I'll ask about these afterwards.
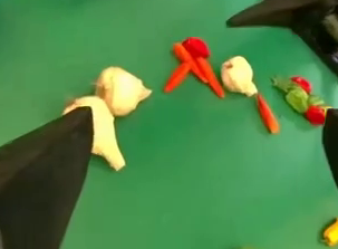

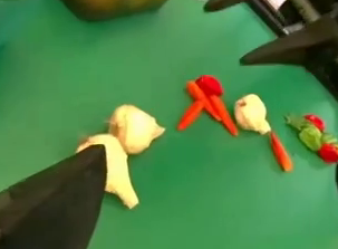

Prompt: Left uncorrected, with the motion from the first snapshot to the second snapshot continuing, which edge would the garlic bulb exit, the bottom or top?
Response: Bottom.

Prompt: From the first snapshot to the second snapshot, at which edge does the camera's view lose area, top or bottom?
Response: Bottom.

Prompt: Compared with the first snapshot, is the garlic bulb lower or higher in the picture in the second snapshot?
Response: Lower.

